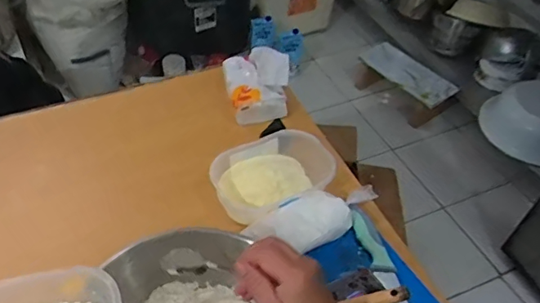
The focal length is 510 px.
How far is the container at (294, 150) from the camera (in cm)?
80.2
